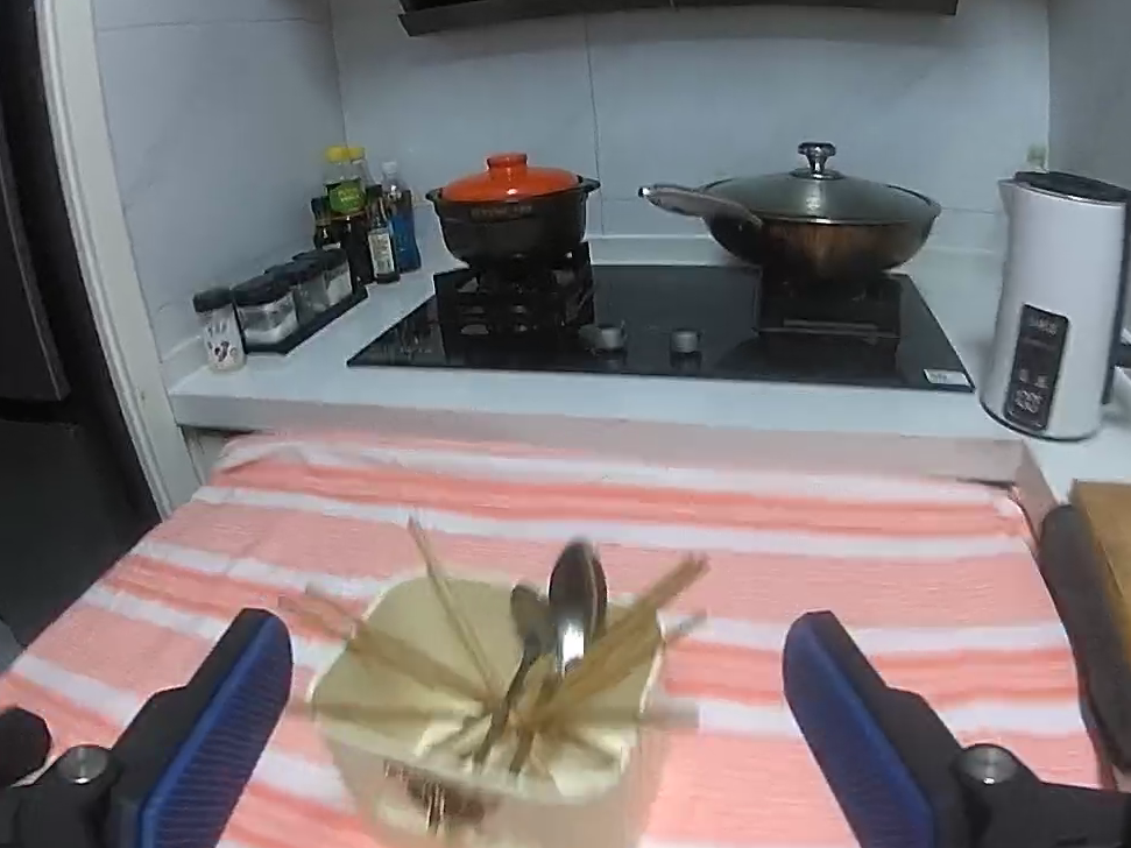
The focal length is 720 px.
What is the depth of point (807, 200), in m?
0.763
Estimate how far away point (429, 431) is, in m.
0.774
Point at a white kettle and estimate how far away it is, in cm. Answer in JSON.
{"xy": [1066, 304], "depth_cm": 51.4}
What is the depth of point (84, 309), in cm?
78.9
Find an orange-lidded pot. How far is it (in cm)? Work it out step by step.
Pixel: (513, 205)
Endpoints: (438, 216), (587, 203)
Size in the image = sqrt((587 - 438)**2 + (216 - 203)**2) = 150 px
Real size ~ 20.3 cm
Depth = focal length * real size / size in the image = 720 * 20.3 / 150 = 97.4 cm
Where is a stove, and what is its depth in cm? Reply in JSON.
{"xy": [664, 333], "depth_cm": 88.9}
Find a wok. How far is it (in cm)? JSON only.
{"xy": [815, 217], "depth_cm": 72.7}
